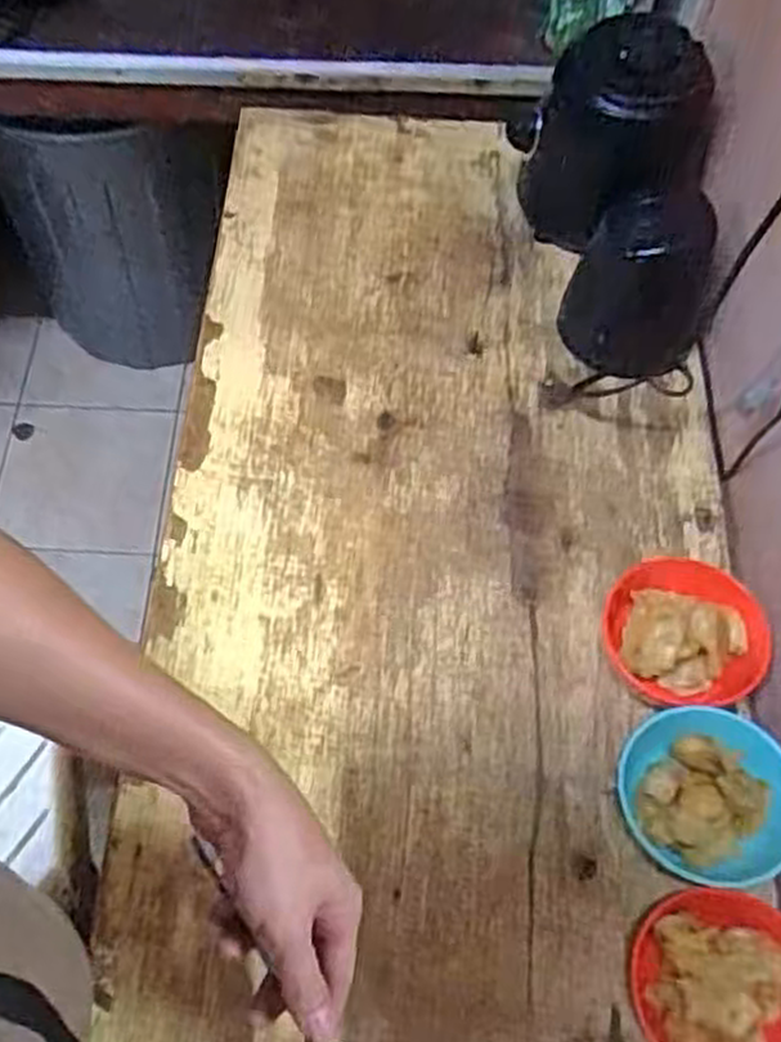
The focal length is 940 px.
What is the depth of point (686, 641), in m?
0.630
